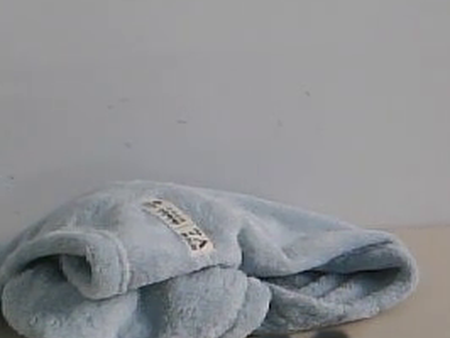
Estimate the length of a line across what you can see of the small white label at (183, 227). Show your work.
True size ≈ 4.6 cm
Edges: (154, 200), (207, 250)
Size in the image = sqrt((207 - 154)^2 + (250 - 200)^2) = 73 px
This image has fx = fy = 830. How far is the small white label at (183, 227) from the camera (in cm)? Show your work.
Distance = focal length * true size / size in the image = 830 * 4.6 / 73 = 52.3 cm
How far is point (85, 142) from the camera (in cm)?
66.7
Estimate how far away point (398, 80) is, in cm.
65.2
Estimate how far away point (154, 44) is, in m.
0.637
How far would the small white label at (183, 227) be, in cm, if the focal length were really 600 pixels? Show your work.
Distance = focal length * true size / size in the image = 600 * 4.6 / 73 = 37.8 cm
